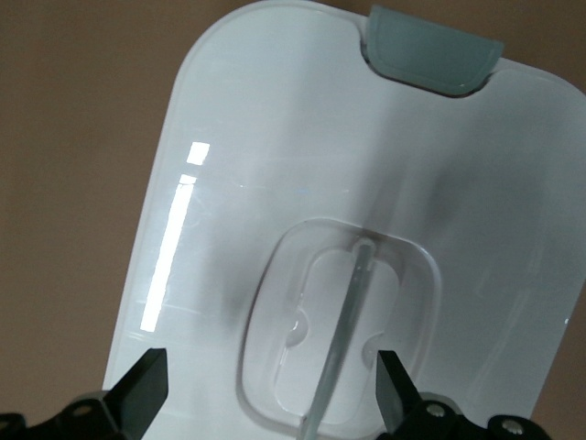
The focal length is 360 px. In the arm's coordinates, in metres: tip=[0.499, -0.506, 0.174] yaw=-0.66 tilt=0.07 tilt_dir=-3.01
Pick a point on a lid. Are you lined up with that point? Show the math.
Lid: pixel (341, 213)
Where the gripper would land: (281, 323)
Offset right in the picture ≈ 0.034 m
Offset up in the picture ≈ 0.063 m
Picture right, in the arm's axes = (cos(yaw), sin(yaw)) = (cos(-0.66), sin(-0.66)) = (0.790, -0.613)
Picture up, in the arm's axes = (-sin(yaw), cos(yaw)) = (0.613, 0.790)
Move = offset right × picture right + offset up × picture up = 0.034 × (0.790, -0.613) + 0.063 × (0.613, 0.790) = (0.065, 0.029) m
Goal = tip + move = (0.499, -0.506) + (0.065, 0.029) = (0.564, -0.477) m
Length of the move = √(0.065² + 0.029²) = 0.071 m
Lined up (within 0.02 m)? 0.071 ≥ 0.02, so no
